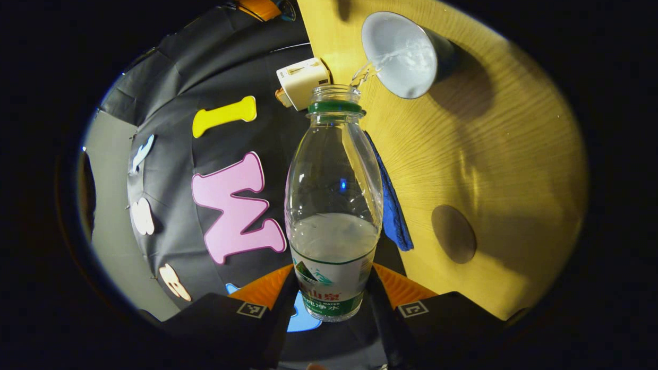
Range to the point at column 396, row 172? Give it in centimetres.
roughly 24.8cm
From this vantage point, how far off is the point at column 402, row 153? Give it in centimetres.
roughly 19.6cm
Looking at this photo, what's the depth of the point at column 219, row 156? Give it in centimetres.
roughly 51.8cm
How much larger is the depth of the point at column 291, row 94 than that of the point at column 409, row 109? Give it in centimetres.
roughly 31.1cm
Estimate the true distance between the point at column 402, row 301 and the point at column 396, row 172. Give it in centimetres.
roughly 21.3cm
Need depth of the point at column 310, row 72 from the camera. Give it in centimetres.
roughly 39.5cm
